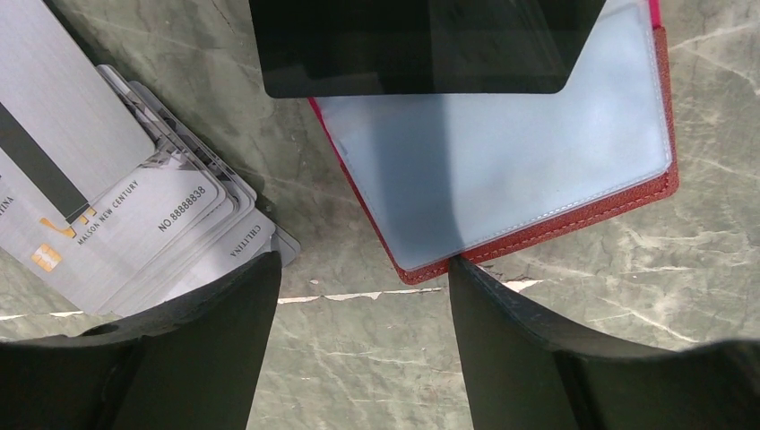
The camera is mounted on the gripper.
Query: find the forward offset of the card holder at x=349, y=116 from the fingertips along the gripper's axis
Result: 1.8 cm.
